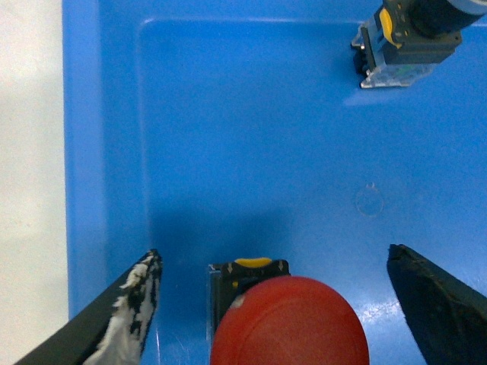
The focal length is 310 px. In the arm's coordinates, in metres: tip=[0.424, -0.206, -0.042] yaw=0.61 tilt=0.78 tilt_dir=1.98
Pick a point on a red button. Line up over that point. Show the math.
Red button: pixel (290, 322)
Going straight down, the gripper lands at: (266, 258)
Gap right in the picture ≈ -0.004 m
Gap up in the picture ≈ -0.015 m
Picture right, in the arm's axes = (cos(yaw), sin(yaw)) = (cos(0.61), sin(0.61)) = (0.820, 0.573)
Picture up, in the arm's axes = (-sin(yaw), cos(yaw)) = (-0.573, 0.820)
Move = gap right * picture right + gap up * picture up = -0.004 * (0.820, 0.573) + (-0.015) * (-0.573, 0.820) = (0.005, -0.015) m
Goal = tip + move = (0.424, -0.206) + (0.005, -0.015) = (0.429, -0.221) m
Distance to move = sqrt(0.005^2 + (-0.015)^2) = 0.016 m
Lined up before moving (within 0.02 m)? 0.016 < 0.02, so yes
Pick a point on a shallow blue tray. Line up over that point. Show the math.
Shallow blue tray: pixel (228, 137)
Going straight down, the gripper lands at: (266, 258)
Gap right in the picture ≈ -0.011 m
Gap up in the picture ≈ 0.059 m
Picture right, in the arm's axes = (cos(yaw), sin(yaw)) = (cos(0.61), sin(0.61)) = (0.820, 0.573)
Picture up, in the arm's axes = (-sin(yaw), cos(yaw)) = (-0.573, 0.820)
Move = gap right * picture right + gap up * picture up = -0.011 * (0.820, 0.573) + 0.059 * (-0.573, 0.820) = (-0.043, 0.042) m
Goal = tip + move = (0.424, -0.206) + (-0.043, 0.042) = (0.381, -0.164) m
Distance to move = sqrt((-0.043)^2 + 0.042^2) = 0.060 m
Lined up before moving (within 0.02 m)? 0.060 >= 0.02, so no
